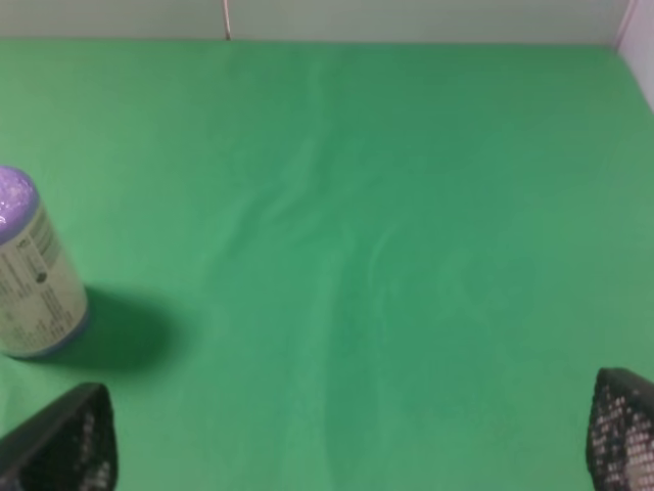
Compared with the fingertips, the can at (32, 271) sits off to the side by 166mm to the left.
